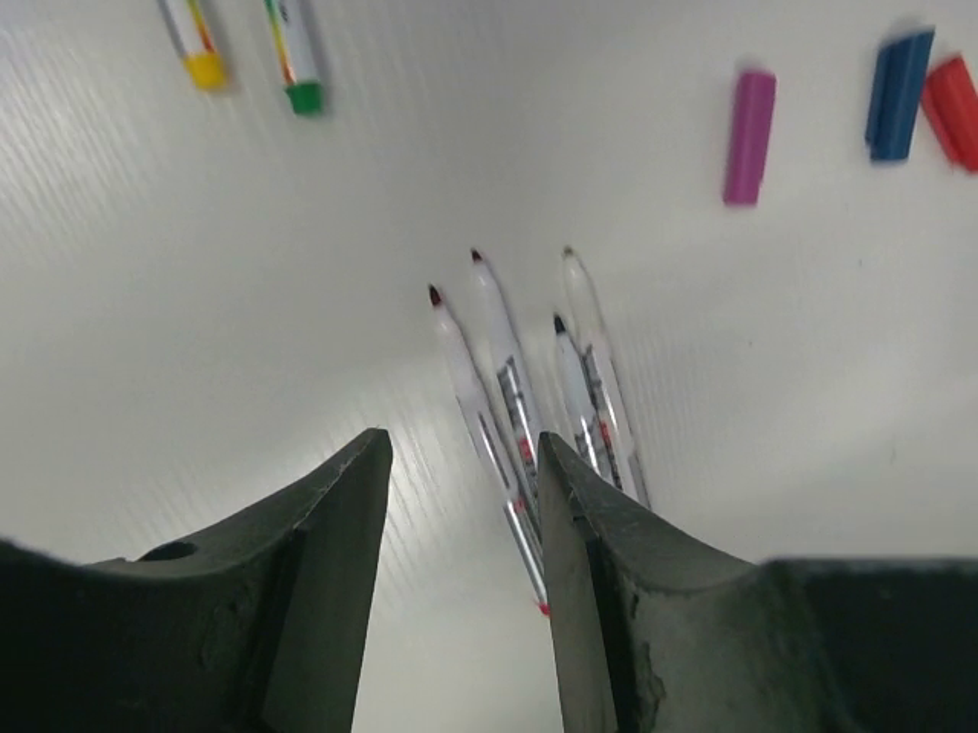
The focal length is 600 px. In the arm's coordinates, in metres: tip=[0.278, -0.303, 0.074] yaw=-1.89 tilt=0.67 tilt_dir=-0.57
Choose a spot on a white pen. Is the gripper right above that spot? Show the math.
White pen: at (469, 393)
Where the gripper would land: (461, 387)
Gap right in the picture ≈ 0.003 m
Gap up in the picture ≈ -0.002 m
Picture right, in the arm's axes = (cos(yaw), sin(yaw)) = (cos(-1.89), sin(-1.89)) = (-0.314, -0.949)
Picture up, in the arm's axes = (-sin(yaw), cos(yaw)) = (0.949, -0.314)
Move = gap right × picture right + gap up × picture up = 0.003 × (-0.314, -0.949) + (-0.002) × (0.949, -0.314) = (-0.003, -0.002) m
New position = tip + move = (0.278, -0.303) + (-0.003, -0.002) = (0.275, -0.305) m
Distance to move = √((-0.003)² + (-0.002)²) = 0.004 m
Lined up (within 0.02 m)? 0.004 < 0.02, so yes
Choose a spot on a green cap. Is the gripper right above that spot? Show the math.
Green cap: at (307, 92)
Where the gripper would land: (461, 387)
Gap right in the picture ≈ -0.044 m
Gap up in the picture ≈ 0.093 m
Picture right, in the arm's axes = (cos(yaw), sin(yaw)) = (cos(-1.89), sin(-1.89)) = (-0.314, -0.949)
Picture up, in the arm's axes = (-sin(yaw), cos(yaw)) = (0.949, -0.314)
Move = gap right × picture right + gap up × picture up = -0.044 × (-0.314, -0.949) + 0.093 × (0.949, -0.314) = (0.102, 0.013) m
New position = tip + move = (0.278, -0.303) + (0.102, 0.013) = (0.380, -0.290) m
Distance to move = √(0.102² + 0.013²) = 0.103 m
Lined up (within 0.02 m)? 0.103 ≥ 0.02, so no
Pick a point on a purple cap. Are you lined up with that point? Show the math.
Purple cap: at (755, 87)
Where the gripper would land: (461, 387)
Gap right in the picture ≈ 0.094 m
Gap up in the picture ≈ 0.097 m
Picture right, in the arm's axes = (cos(yaw), sin(yaw)) = (cos(-1.89), sin(-1.89)) = (-0.314, -0.949)
Picture up, in the arm's axes = (-sin(yaw), cos(yaw)) = (0.949, -0.314)
Move = gap right × picture right + gap up × picture up = 0.094 × (-0.314, -0.949) + 0.097 × (0.949, -0.314) = (0.063, -0.120) m
New position = tip + move = (0.278, -0.303) + (0.063, -0.120) = (0.341, -0.423) m
Distance to move = √(0.063² + (-0.120)²) = 0.136 m
Lined up (within 0.02 m)? 0.136 ≥ 0.02, so no
